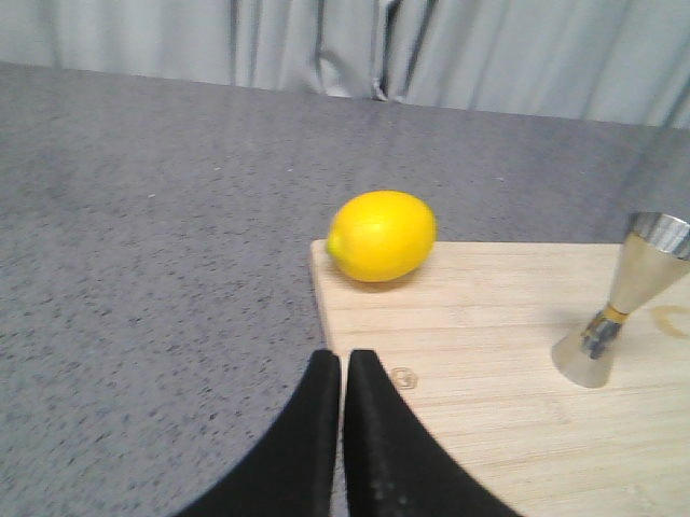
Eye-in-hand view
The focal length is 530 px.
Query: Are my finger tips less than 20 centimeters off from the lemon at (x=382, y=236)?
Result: no
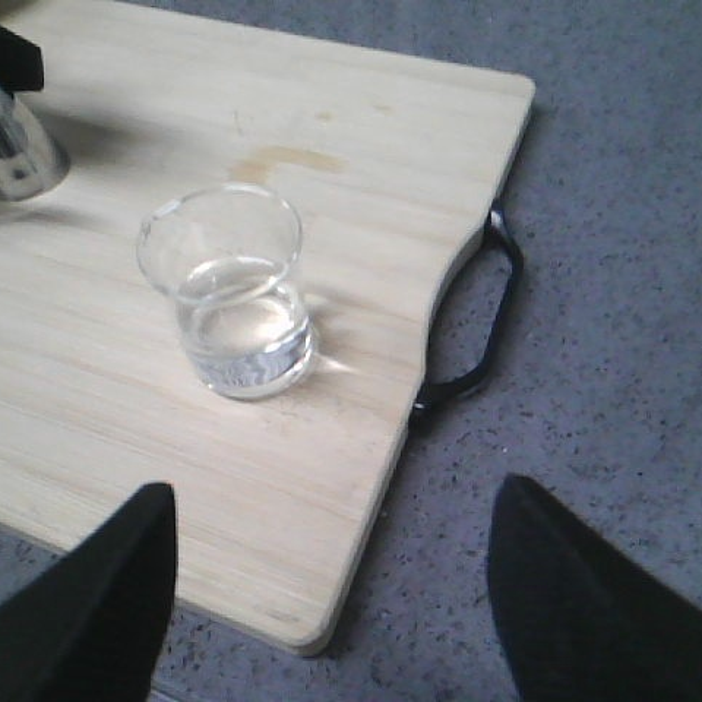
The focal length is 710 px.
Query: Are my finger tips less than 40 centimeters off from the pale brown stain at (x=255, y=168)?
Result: yes
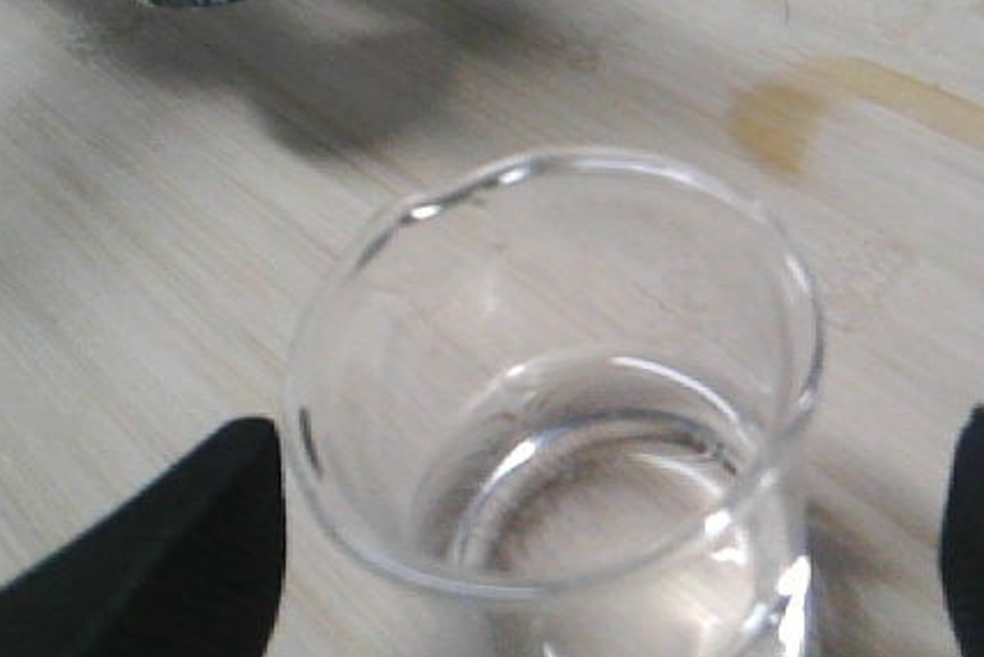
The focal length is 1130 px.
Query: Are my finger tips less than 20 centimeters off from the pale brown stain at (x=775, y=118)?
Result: yes
